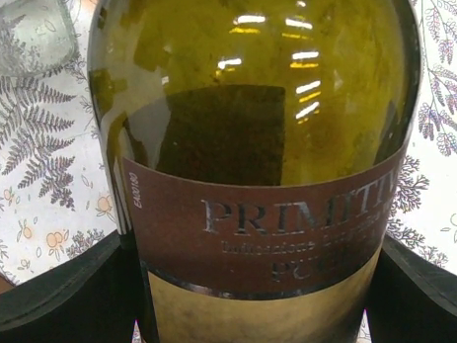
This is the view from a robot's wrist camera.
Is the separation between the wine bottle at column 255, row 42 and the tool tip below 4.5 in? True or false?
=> True
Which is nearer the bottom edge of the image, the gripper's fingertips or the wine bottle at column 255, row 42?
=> The gripper's fingertips
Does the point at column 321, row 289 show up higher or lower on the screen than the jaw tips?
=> Lower
